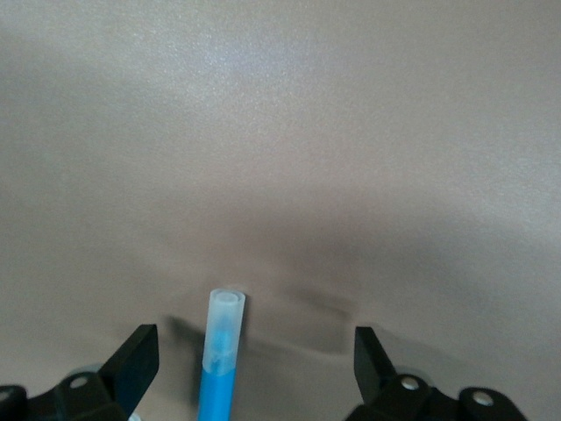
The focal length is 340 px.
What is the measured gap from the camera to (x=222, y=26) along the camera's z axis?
0.136 m

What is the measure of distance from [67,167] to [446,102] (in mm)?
164

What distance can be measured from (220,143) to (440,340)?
0.131 m

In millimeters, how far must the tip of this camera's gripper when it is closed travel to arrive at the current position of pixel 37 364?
113

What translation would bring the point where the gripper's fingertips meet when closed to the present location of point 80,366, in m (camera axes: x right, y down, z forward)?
(-0.089, 0.017, 0.003)

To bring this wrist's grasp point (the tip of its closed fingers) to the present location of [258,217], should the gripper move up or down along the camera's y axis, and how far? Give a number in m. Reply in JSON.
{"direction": "up", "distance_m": 0.057}

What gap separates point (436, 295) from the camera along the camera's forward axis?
14.9 centimetres

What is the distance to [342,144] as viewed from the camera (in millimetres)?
141

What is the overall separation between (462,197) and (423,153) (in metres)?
0.025

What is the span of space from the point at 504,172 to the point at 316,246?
83 mm

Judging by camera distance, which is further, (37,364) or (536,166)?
(37,364)

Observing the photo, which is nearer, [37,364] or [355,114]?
[355,114]

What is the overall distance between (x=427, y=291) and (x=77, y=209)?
0.528ft

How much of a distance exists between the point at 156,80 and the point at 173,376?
0.137 meters

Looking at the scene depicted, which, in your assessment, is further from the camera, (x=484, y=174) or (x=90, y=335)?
(x=90, y=335)

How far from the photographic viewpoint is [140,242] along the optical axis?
15.4 centimetres

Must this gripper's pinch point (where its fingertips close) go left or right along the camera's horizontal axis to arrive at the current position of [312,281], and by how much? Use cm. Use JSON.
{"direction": "right", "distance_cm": 2.4}

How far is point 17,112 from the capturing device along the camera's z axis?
147 millimetres

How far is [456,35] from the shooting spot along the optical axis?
0.430 feet

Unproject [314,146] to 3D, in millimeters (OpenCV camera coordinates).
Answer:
(13, -27, 142)

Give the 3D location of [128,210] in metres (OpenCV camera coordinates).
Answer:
(-0.069, -0.001, 0.151)

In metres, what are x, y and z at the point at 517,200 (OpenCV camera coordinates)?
(0.098, -0.005, 0.140)

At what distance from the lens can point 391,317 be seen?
0.497 feet

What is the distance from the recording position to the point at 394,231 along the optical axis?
14.5 centimetres

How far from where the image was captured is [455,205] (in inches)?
5.58
